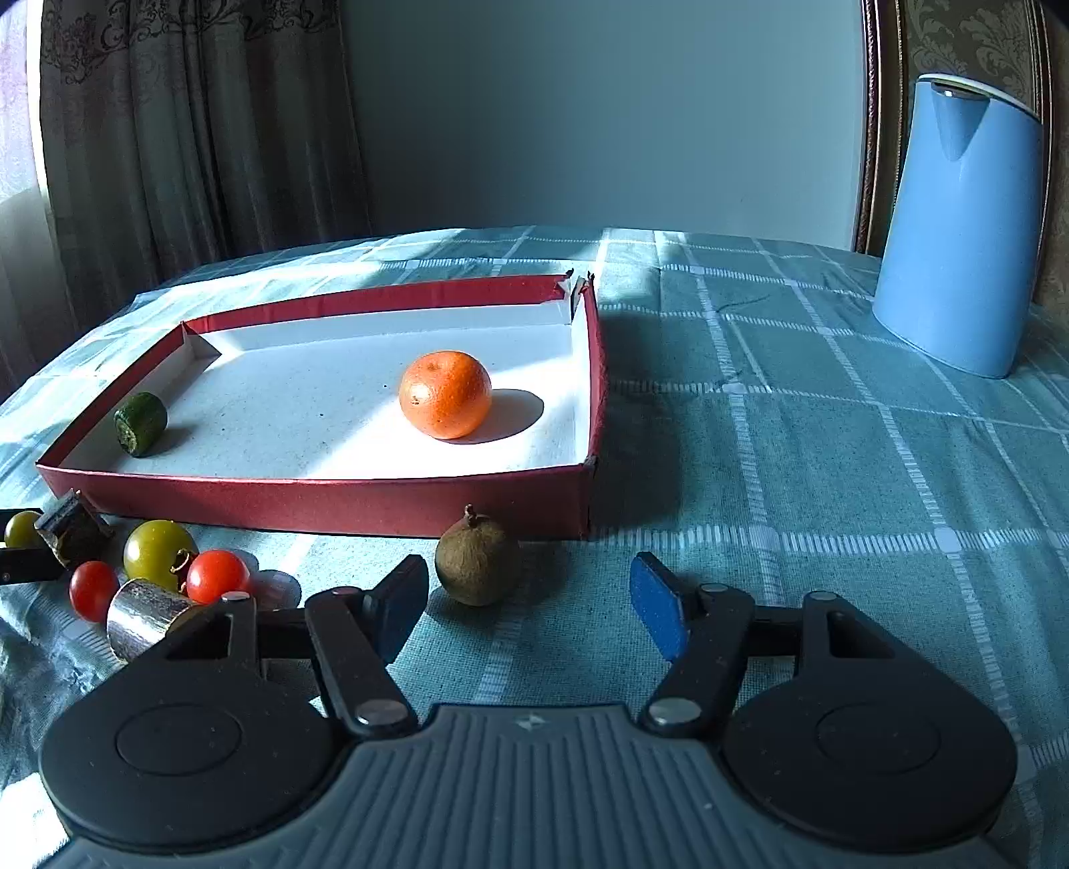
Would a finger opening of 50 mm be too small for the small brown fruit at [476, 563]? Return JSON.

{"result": false}

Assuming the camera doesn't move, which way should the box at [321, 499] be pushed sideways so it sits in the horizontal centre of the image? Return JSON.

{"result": "right"}

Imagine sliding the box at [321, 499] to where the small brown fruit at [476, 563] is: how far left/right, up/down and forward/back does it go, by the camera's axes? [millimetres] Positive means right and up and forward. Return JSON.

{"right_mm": 62, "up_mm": -17, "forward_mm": -24}

